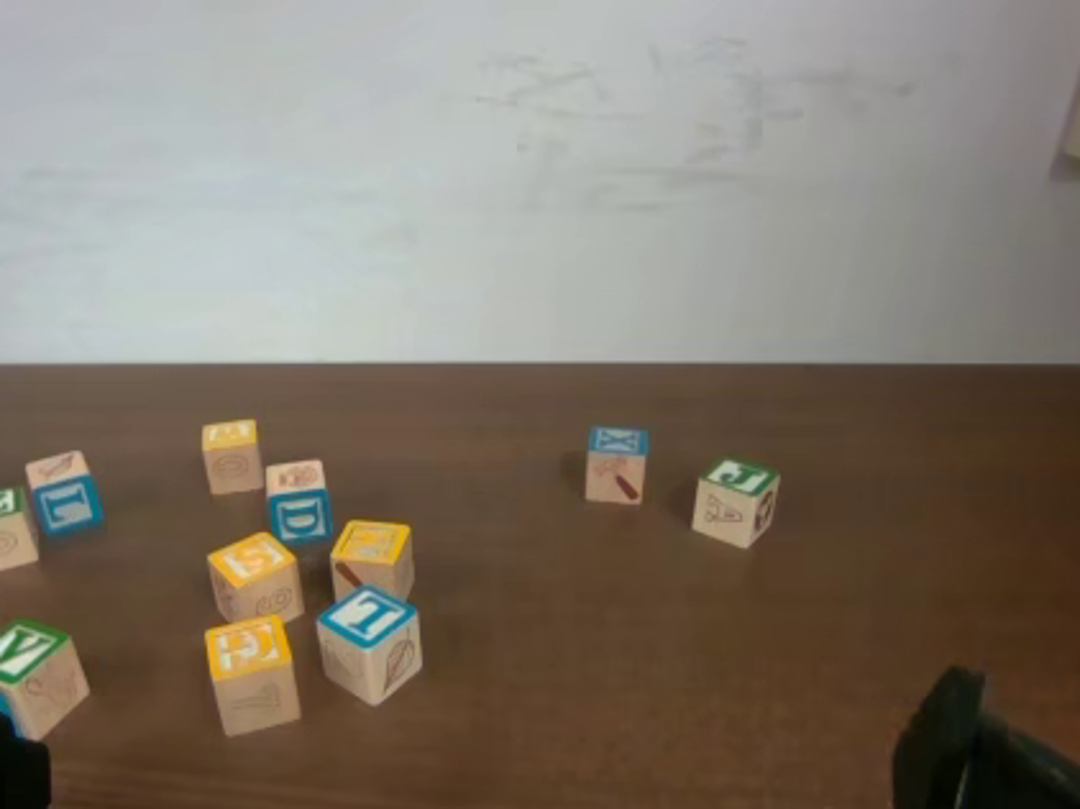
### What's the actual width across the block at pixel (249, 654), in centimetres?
The real-world width of the block at pixel (249, 654) is close to 3.0 centimetres.

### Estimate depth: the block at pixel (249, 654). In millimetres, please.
The block at pixel (249, 654) is at a depth of 315 millimetres.

